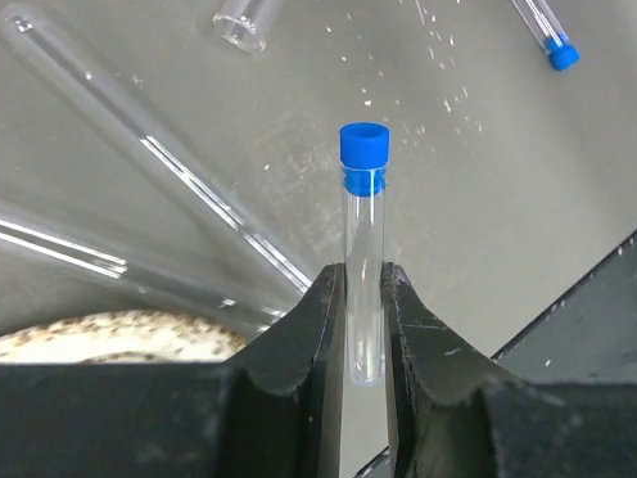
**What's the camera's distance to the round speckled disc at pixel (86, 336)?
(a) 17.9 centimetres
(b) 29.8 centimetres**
a

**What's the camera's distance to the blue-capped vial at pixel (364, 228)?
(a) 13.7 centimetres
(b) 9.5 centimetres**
a

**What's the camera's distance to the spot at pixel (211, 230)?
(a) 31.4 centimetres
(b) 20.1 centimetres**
b

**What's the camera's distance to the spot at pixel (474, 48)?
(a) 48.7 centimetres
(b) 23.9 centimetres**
b

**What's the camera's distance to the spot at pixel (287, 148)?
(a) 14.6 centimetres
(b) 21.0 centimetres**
b

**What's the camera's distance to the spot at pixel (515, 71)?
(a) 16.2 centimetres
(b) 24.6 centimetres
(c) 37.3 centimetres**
b

